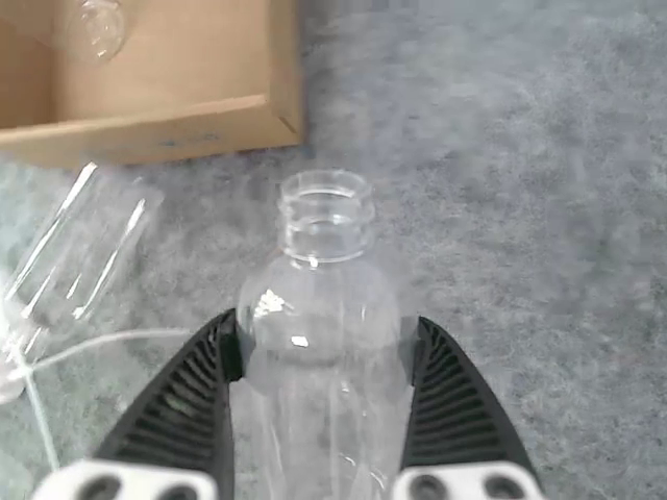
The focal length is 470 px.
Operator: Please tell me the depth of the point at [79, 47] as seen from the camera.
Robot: 291 millimetres.
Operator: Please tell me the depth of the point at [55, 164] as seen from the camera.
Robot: 255 millimetres.
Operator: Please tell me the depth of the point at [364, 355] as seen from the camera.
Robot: 129 millimetres.
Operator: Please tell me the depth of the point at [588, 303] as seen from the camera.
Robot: 217 millimetres.
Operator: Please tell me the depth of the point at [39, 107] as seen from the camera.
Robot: 266 millimetres.
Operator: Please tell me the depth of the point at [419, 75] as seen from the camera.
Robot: 248 millimetres.
